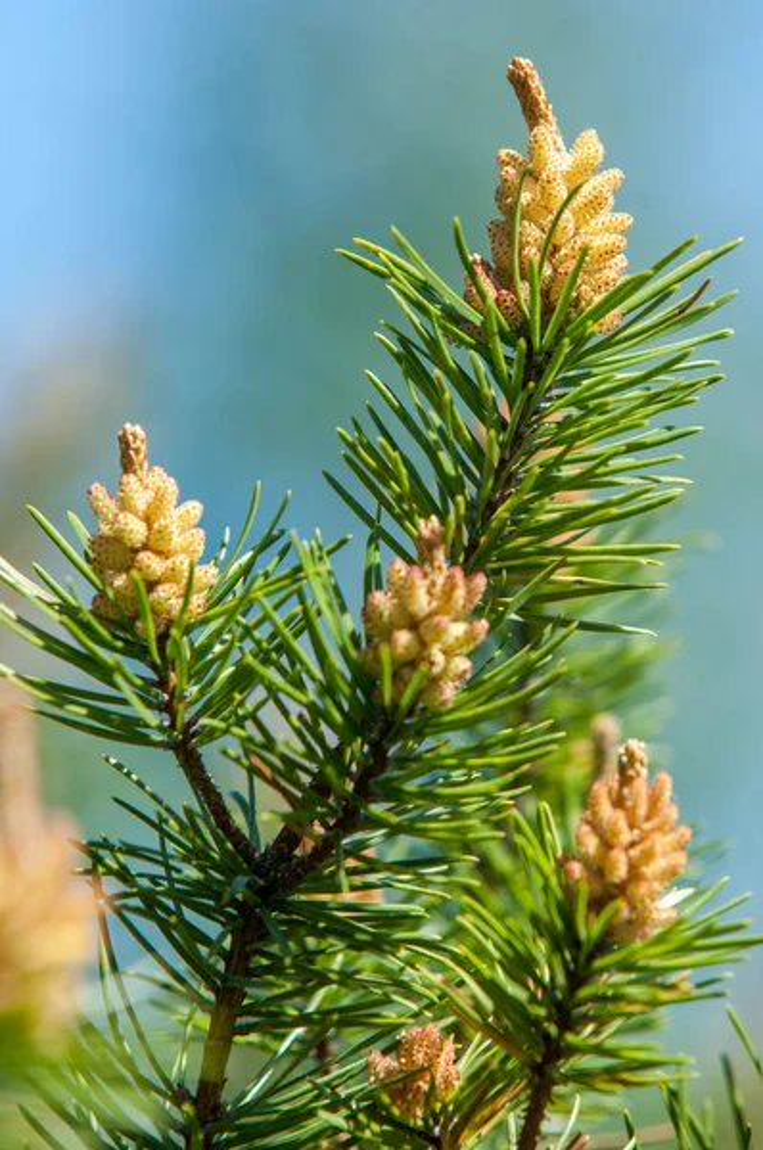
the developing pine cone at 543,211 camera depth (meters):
0.34
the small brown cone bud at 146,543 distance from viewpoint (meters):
0.32
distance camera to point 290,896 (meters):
0.31
